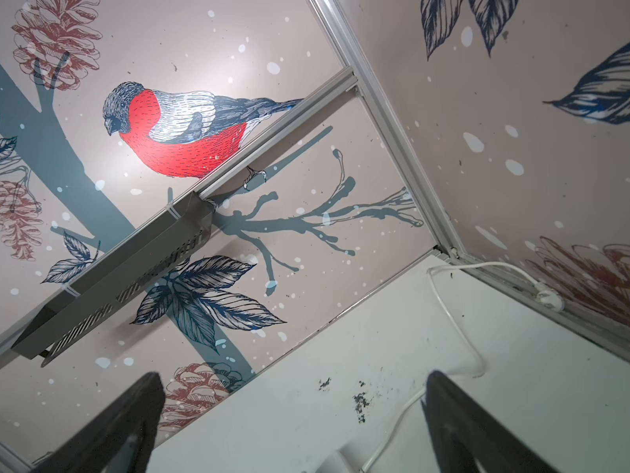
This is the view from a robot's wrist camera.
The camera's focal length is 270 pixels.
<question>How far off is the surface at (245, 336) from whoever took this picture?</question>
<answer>Close to 67.0 cm.</answer>
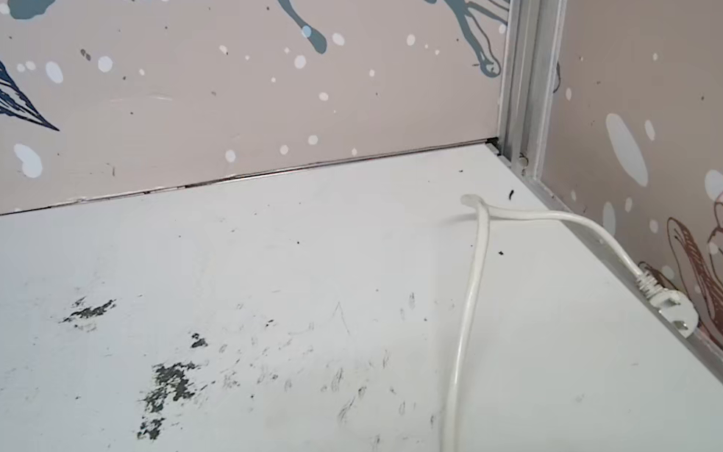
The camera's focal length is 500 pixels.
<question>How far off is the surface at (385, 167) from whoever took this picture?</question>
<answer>Close to 46.1 cm.</answer>
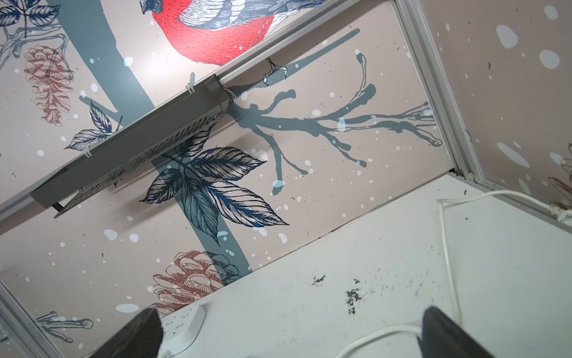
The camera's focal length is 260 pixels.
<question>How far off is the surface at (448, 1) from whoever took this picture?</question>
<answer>Close to 40.6 cm.</answer>
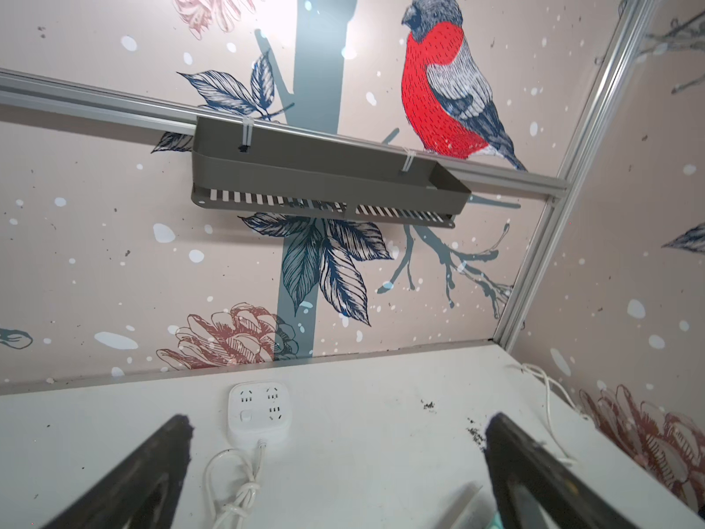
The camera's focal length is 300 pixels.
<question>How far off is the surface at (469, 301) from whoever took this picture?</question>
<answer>Close to 81.4 cm.</answer>
